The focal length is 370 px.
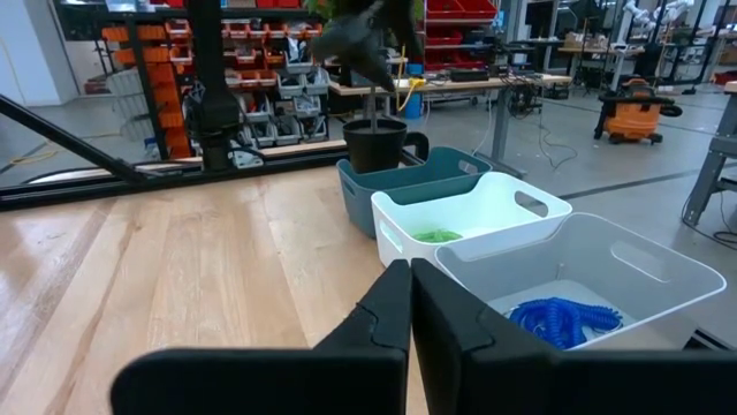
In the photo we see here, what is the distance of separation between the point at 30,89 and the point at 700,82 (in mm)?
9028

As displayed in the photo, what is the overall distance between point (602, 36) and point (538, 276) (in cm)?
602.8

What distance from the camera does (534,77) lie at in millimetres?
2722

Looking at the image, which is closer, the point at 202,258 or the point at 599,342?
the point at 599,342

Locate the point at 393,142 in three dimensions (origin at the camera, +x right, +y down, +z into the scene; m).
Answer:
(0.040, -0.116, 0.644)

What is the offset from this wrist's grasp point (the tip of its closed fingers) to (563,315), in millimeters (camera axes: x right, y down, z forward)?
(155, 72, 208)

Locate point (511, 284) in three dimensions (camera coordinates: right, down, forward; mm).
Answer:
(146, 77, 384)

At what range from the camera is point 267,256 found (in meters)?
0.47

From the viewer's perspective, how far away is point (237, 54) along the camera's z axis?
6.963 ft

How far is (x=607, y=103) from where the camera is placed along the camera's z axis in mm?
3564

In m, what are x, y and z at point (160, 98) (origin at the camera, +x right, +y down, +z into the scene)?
(-1.405, -0.745, 2.478)

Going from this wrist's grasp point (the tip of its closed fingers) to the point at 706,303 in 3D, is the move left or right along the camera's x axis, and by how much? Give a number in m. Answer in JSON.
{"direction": "right", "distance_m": 0.244}

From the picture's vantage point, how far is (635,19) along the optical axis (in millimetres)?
4830

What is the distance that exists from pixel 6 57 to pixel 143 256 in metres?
5.37

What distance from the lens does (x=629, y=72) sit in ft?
17.61

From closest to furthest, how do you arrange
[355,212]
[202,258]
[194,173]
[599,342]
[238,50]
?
[599,342]
[202,258]
[355,212]
[194,173]
[238,50]

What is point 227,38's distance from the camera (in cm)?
209.6

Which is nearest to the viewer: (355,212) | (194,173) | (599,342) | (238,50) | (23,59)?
(599,342)

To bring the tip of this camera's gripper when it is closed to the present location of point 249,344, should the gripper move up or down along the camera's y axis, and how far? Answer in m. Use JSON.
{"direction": "down", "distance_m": 0.103}

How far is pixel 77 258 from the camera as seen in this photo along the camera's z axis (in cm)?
47.0

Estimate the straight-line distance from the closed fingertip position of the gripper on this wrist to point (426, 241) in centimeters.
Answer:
37.3

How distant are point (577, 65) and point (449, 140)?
3.30m

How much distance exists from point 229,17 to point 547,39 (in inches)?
171.72

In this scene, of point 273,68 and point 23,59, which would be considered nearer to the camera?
point 273,68

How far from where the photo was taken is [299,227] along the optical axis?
21.16 inches

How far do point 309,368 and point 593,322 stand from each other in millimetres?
382

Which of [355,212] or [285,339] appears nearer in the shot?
[285,339]
